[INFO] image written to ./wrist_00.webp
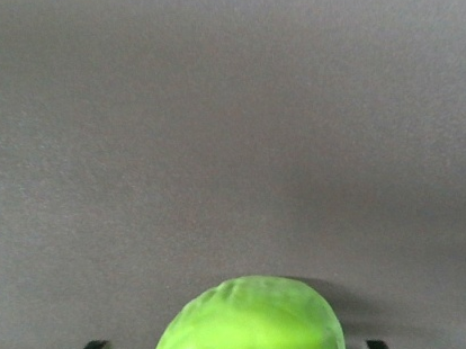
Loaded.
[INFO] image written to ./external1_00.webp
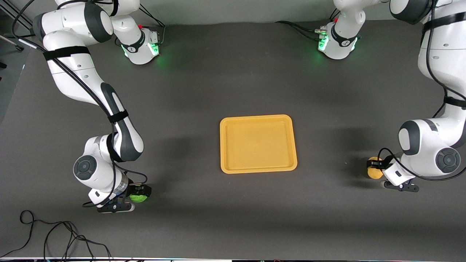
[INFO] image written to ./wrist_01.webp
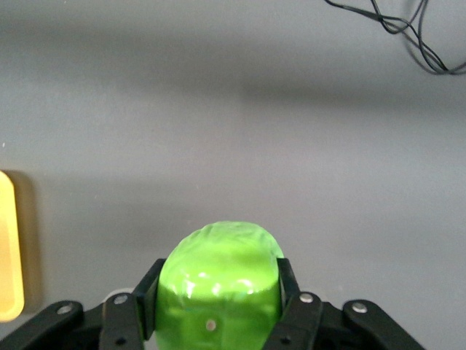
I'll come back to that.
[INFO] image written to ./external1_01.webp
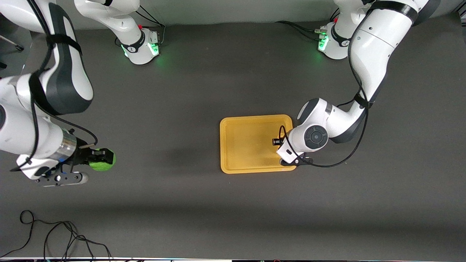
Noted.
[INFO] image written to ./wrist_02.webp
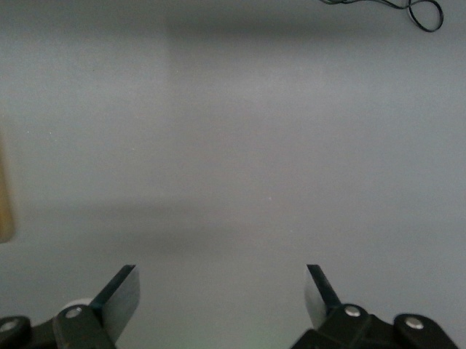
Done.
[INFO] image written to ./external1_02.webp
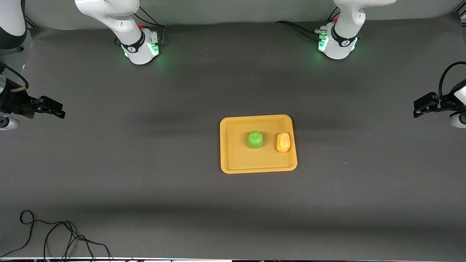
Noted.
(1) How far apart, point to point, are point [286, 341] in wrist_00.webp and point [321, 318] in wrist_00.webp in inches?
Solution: 0.7 inches
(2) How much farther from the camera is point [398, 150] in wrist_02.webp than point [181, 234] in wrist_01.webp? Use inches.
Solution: 3.5 inches
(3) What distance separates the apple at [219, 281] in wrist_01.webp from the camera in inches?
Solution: 4.8 inches
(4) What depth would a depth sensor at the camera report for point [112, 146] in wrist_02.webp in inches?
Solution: 21.8 inches
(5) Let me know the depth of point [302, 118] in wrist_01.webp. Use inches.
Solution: 17.8 inches
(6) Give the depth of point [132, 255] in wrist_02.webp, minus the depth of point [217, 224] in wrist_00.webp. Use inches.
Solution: 16.1 inches
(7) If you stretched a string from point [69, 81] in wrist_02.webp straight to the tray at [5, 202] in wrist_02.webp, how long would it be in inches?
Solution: 11.2 inches
